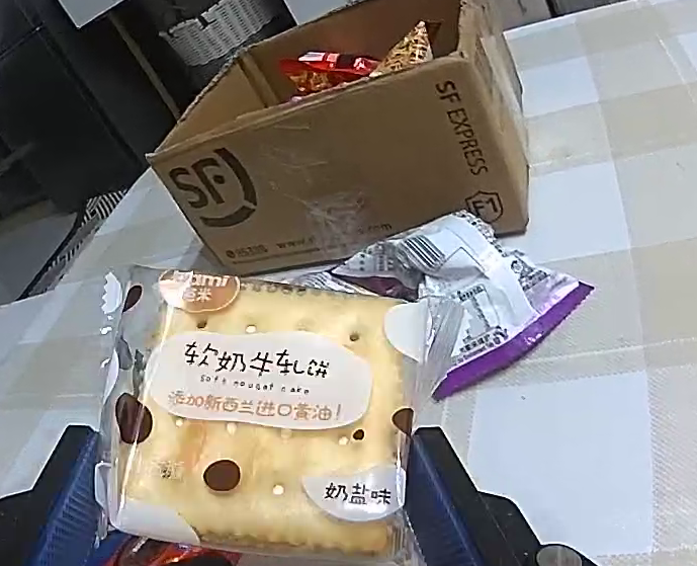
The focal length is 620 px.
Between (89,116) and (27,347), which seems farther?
(89,116)

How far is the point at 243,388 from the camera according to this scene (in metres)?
0.11

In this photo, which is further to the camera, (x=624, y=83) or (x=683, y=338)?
(x=624, y=83)

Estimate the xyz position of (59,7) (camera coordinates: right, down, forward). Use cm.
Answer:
(-95.9, -95.7, 180.6)

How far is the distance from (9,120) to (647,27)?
2304 millimetres

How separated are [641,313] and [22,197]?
2.71 meters

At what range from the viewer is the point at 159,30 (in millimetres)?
1874

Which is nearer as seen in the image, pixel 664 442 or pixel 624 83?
pixel 664 442

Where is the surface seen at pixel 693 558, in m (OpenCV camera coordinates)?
(0.113, 0.085, 0.161)

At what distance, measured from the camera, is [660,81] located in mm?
367

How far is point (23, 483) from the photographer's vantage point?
0.34 m

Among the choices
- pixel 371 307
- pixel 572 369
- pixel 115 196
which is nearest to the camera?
pixel 371 307

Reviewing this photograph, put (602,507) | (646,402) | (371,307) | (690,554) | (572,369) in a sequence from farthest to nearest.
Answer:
(572,369)
(646,402)
(602,507)
(690,554)
(371,307)

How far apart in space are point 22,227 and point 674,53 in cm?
272.5

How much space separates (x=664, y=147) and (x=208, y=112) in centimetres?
29.5

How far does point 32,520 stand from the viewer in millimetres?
76

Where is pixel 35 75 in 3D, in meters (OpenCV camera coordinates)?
(-1.081, -0.746, 1.902)

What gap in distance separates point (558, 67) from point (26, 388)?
484 mm

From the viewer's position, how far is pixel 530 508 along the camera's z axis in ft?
0.67

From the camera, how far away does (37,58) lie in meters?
1.84

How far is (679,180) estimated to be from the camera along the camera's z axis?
29.2 cm

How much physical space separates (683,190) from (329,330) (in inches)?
9.85

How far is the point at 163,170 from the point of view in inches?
14.24
